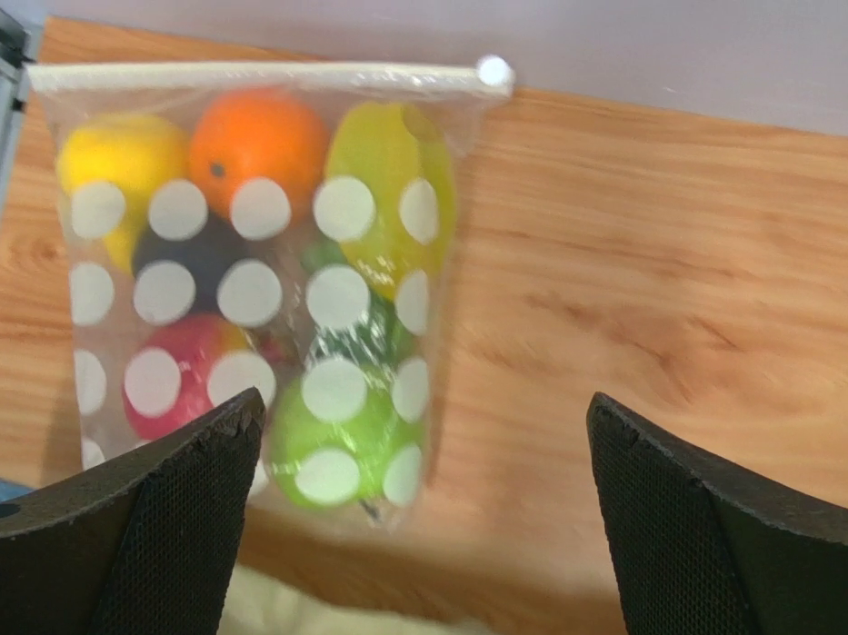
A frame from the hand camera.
Query: To spot the red apple at pixel (173, 381) near the end of an edge-to-edge sweep of the photo, should the sweep begin at the right or left edge?
Result: Right
Query: Moving a pointer leftward across the image, is the red apple at pixel (173, 381) reached after the slider at pixel (495, 72)?
Result: Yes
Query: Turned upside down by a half turn, would the image show the yellow lemon at pixel (119, 150) in its left half?
Result: No
Query: To pass between the yellow lemon at pixel (119, 150) and the slider at pixel (495, 72) without going around either, which side of the slider at pixel (495, 72) should the fingers skim past, right or left?
Result: Left
Query: When handing tools across in bottom-to-top image order, which of the yellow lemon at pixel (119, 150) or the red apple at pixel (173, 381) passes over last?
Result: The yellow lemon
